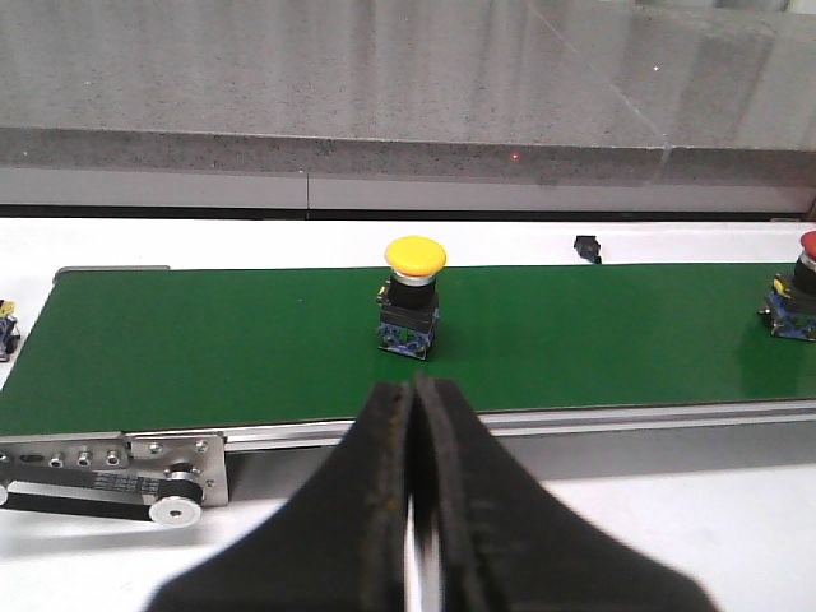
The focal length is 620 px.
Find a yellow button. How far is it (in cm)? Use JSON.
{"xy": [415, 255], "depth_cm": 37.8}
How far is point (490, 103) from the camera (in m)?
0.71
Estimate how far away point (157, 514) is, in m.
0.35
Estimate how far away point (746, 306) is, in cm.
48.3
